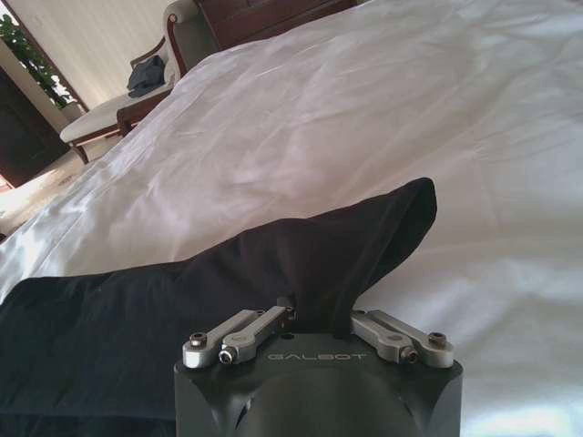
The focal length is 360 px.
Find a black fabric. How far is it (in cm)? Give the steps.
Location: (147, 77)
Endpoints: (128, 85), (164, 67)
Size in the image = √((164 − 128)² + (85 − 67)²) = 40 px
Real size ≈ 38.4 cm
Distance from the camera = focal length × real size ÷ size in the image = 360 × 38.4 ÷ 40 = 345.6 cm
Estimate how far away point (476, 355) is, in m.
0.228
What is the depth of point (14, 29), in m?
4.161
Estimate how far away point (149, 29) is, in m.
3.455
